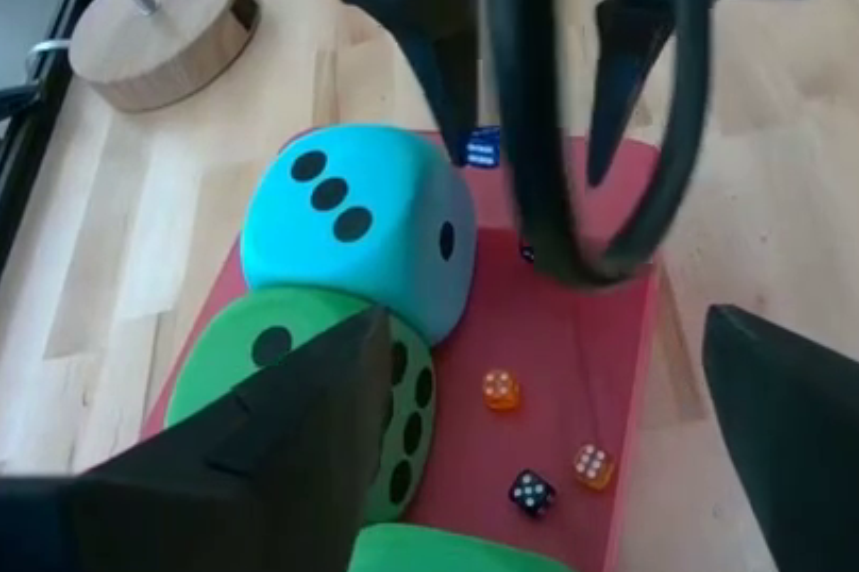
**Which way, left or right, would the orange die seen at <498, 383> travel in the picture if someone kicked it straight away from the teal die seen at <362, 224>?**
right

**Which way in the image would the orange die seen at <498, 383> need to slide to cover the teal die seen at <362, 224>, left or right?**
left

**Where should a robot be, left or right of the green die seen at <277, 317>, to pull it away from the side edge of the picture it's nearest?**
right

